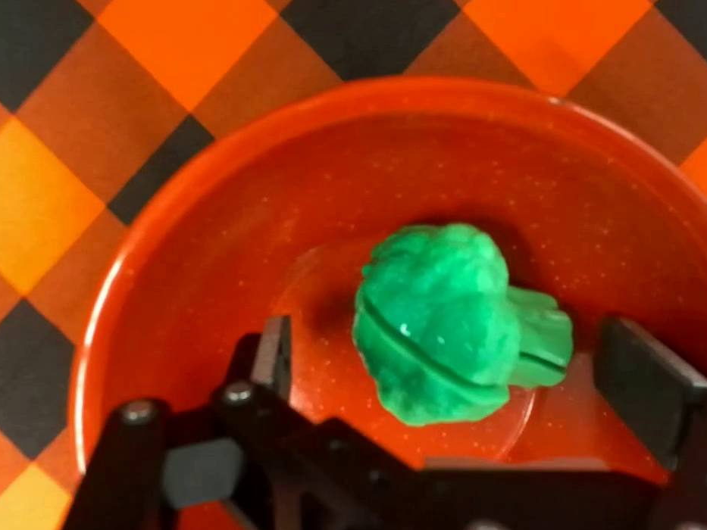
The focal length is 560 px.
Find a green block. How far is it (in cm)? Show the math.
Pixel: (441, 326)
Endpoints: (412, 225), (498, 409)
Apparent size = √((498 − 412)² + (409 − 225)²) = 203 px
Actual size ≈ 5.1 cm
Distance from the camera = focal length × actual size ÷ apparent size = 560 × 5.1 ÷ 203 = 14.1 cm
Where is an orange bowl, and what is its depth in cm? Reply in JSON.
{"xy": [320, 159], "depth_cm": 14.0}
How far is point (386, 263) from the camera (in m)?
0.142
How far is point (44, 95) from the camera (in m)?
0.181
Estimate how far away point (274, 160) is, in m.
0.135
